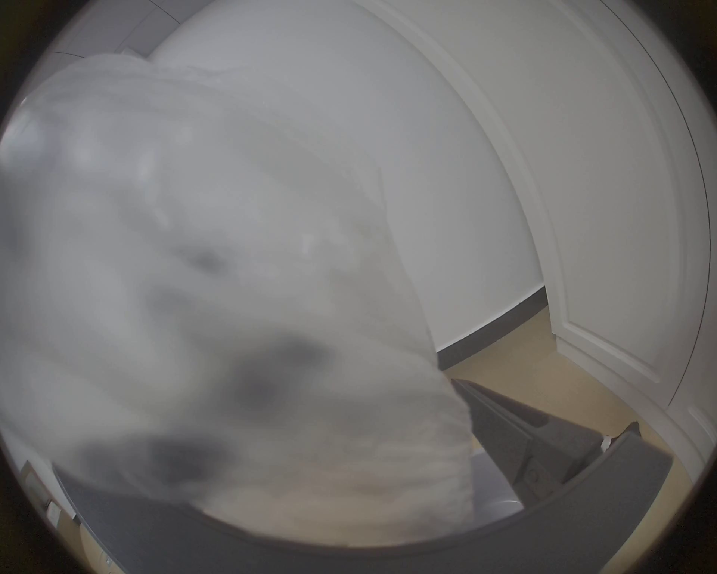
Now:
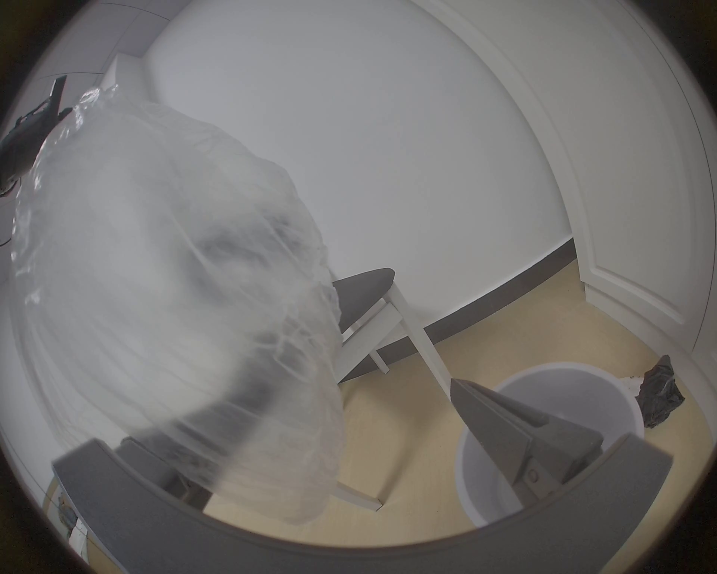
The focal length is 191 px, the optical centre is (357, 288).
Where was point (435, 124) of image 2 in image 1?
[413, 170]
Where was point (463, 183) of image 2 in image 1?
[437, 232]
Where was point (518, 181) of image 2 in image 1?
[493, 230]
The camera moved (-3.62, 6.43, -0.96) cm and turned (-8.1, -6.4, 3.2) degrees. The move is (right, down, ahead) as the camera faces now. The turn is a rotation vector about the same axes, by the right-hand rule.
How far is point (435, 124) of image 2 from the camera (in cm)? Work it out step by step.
In image 1: (413, 170)
Lens distortion: too large to triangulate
Estimated depth ≈ 46.1 cm
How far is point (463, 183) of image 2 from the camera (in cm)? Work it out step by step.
In image 1: (437, 232)
Lens distortion: too large to triangulate
Estimated depth ≈ 51.6 cm
